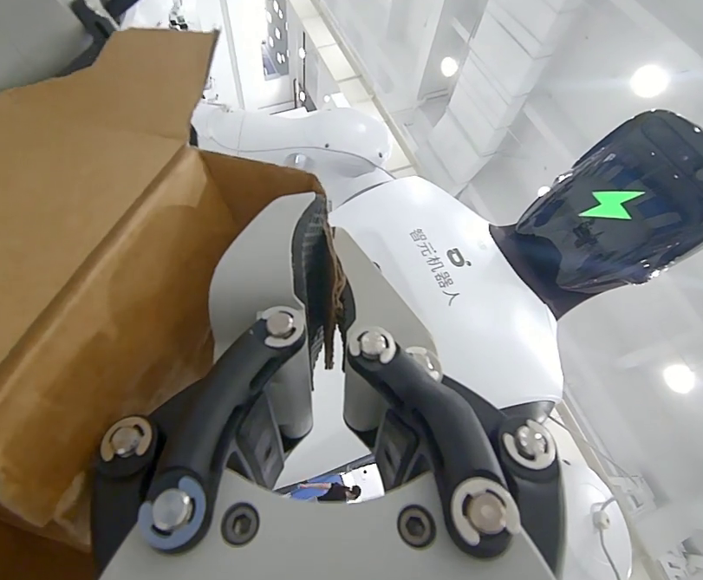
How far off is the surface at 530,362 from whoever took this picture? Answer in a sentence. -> The surface at 530,362 lies at roughly 15.4 inches from the camera.
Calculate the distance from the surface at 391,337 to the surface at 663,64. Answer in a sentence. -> In the real scene, the surface at 391,337 and the surface at 663,64 are separated by 199.8 inches, point to point.
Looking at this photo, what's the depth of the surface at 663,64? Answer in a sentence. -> The camera sees the surface at 663,64 at a depth of 144.1 inches.
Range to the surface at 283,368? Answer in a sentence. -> The surface at 283,368 lies at roughly 3.2 inches from the camera.
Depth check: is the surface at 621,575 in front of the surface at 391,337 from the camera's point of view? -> No
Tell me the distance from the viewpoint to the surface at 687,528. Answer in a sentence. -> The camera is separated from the surface at 687,528 by 185.0 inches.
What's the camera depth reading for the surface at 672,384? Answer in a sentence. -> The estimated depth of the surface at 672,384 from the camera is 179.1 inches.
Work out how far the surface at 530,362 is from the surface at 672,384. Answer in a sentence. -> The distance from the surface at 530,362 to the surface at 672,384 is 210.0 inches.
